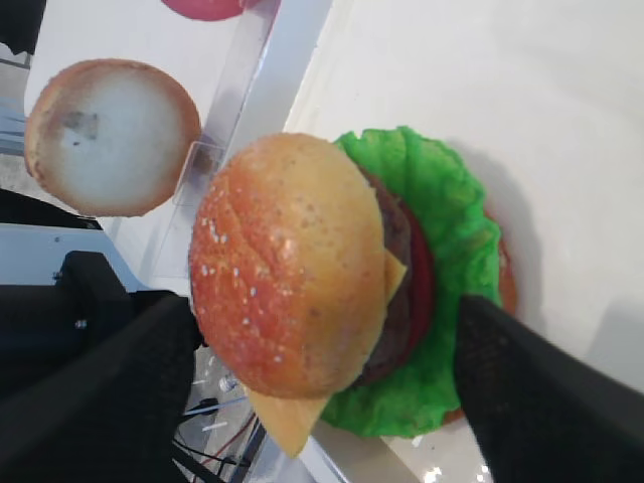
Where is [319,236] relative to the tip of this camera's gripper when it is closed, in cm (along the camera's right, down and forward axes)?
(-0.1, -2.2, 1.9)

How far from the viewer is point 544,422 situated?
7.9 cm

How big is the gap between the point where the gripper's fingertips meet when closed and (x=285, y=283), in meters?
0.03

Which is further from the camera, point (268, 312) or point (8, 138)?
point (8, 138)

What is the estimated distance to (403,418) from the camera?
179mm

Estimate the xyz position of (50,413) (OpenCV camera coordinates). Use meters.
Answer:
(-0.038, 0.026, 0.069)

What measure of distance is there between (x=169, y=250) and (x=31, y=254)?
2.064ft

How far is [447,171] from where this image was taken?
17.1 cm

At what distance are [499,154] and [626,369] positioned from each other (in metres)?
0.08

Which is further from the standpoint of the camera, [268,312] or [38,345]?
[38,345]

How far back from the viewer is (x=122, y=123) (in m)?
0.27

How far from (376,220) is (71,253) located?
0.38 meters

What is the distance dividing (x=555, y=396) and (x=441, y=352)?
0.10 m

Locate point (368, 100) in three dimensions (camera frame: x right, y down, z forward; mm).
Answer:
(21, -59, 231)

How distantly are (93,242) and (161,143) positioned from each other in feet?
2.31

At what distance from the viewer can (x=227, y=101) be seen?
10.68 inches

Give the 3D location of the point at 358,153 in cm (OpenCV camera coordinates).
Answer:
(1.4, -2.9, 19.6)

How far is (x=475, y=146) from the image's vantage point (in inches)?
7.50

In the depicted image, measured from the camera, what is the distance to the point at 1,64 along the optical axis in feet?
7.66

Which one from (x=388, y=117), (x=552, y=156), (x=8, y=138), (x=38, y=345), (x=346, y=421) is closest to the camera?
(x=552, y=156)

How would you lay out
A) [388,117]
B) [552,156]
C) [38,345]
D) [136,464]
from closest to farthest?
[136,464], [552,156], [388,117], [38,345]

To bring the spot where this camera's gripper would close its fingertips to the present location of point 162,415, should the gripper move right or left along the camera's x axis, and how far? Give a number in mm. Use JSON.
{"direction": "left", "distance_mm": 33}

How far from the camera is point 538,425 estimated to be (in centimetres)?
8.1

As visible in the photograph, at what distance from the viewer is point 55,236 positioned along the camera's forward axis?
0.86 meters

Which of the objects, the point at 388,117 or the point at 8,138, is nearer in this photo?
the point at 388,117

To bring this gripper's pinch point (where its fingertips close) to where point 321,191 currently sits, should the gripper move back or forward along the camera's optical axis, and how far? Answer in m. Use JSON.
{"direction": "forward", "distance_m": 0.024}

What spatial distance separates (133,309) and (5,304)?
9.1 centimetres
